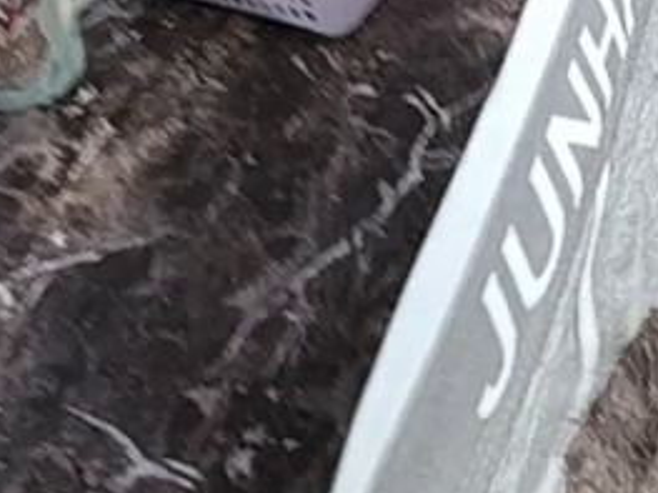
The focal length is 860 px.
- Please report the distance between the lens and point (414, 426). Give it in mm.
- around 100 millimetres
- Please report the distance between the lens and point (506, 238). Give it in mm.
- around 116 millimetres
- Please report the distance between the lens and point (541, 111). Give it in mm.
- around 122 millimetres
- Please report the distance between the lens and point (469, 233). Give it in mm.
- around 109 millimetres
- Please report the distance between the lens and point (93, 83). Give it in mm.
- around 499 millimetres
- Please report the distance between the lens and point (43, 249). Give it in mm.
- around 423 millimetres
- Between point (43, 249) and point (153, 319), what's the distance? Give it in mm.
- around 79 millimetres
